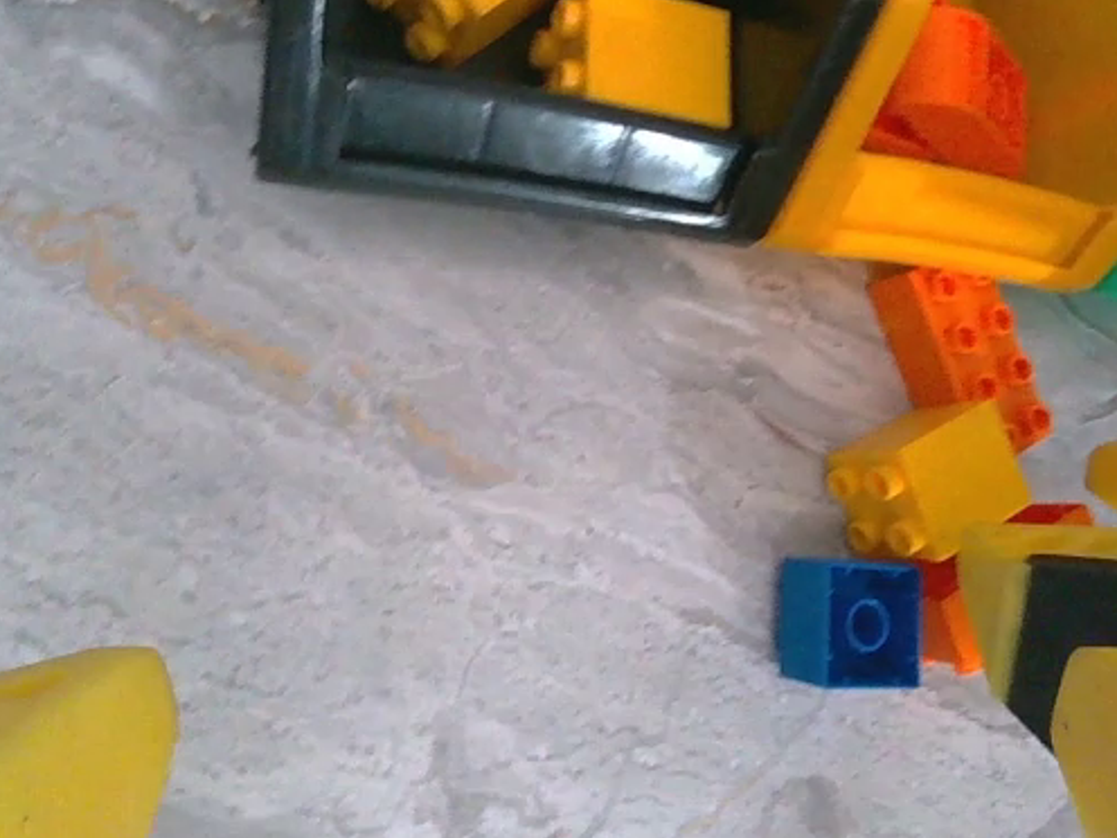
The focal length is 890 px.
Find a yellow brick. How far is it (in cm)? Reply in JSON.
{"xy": [631, 48], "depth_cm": 20.9}
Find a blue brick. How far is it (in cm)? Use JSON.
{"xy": [847, 634], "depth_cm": 22.6}
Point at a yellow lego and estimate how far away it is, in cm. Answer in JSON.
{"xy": [937, 471], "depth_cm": 23.3}
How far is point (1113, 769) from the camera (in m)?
0.083
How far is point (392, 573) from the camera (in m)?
0.203
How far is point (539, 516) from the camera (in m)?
0.219
